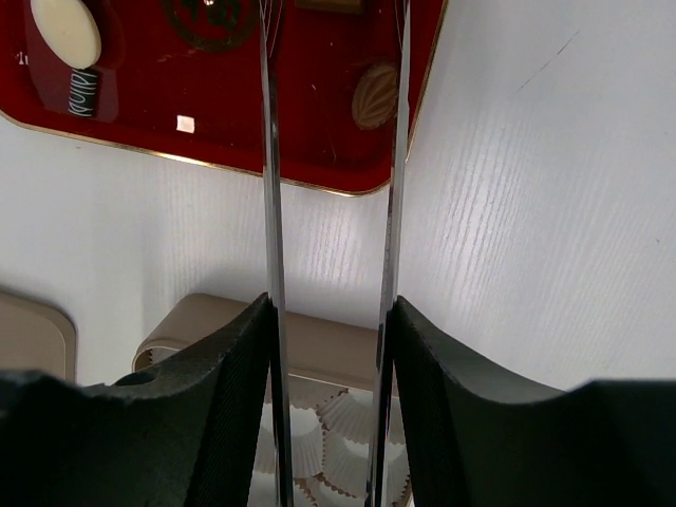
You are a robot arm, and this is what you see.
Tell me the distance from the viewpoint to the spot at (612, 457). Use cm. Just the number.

3

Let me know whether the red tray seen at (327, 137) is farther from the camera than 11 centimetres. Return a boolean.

True

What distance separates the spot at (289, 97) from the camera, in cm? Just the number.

23

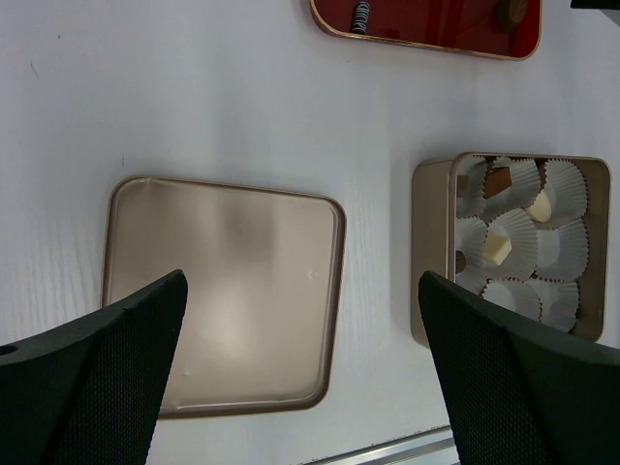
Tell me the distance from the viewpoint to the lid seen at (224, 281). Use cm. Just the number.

31

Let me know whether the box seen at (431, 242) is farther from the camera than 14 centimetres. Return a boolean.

True

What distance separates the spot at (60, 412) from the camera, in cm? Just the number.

7

